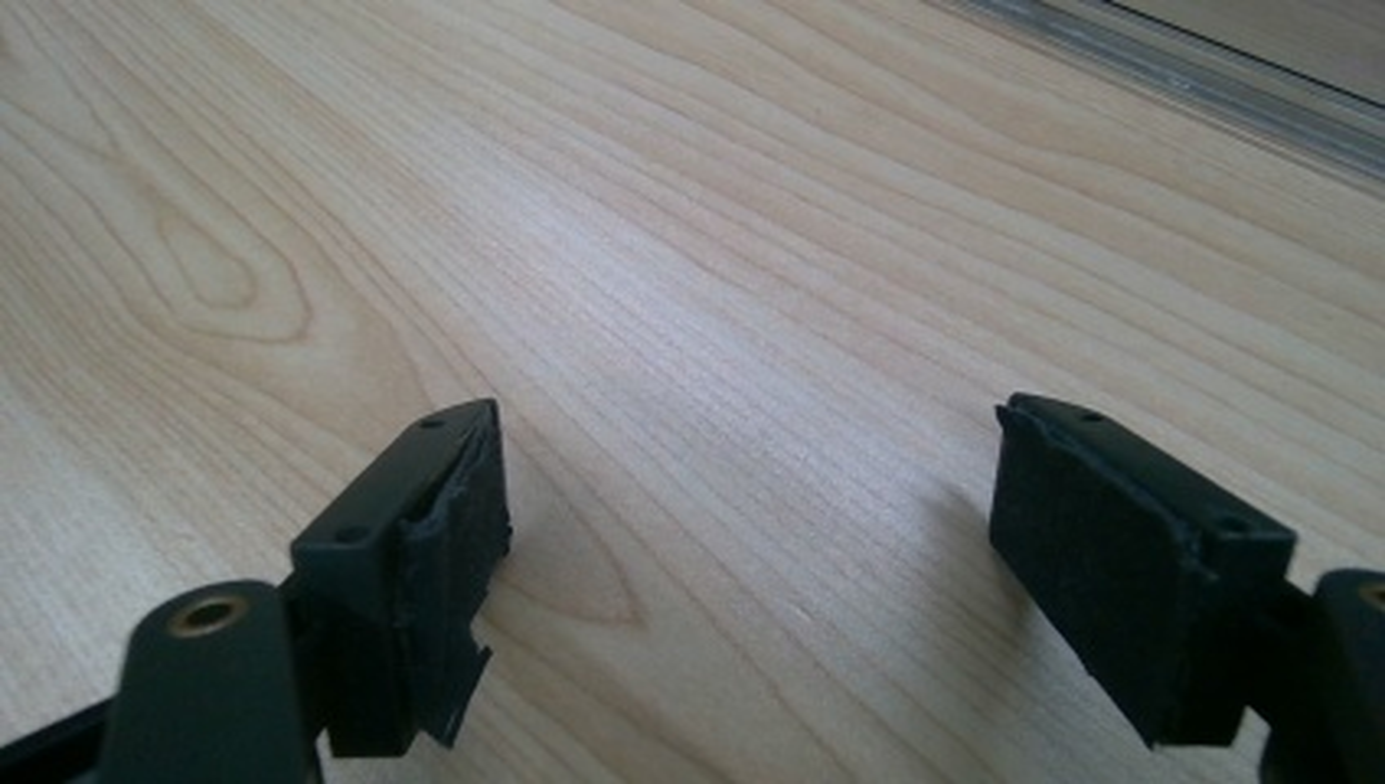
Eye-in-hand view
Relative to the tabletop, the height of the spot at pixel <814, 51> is 0 millimeters.
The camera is 103 millimeters above the tabletop.
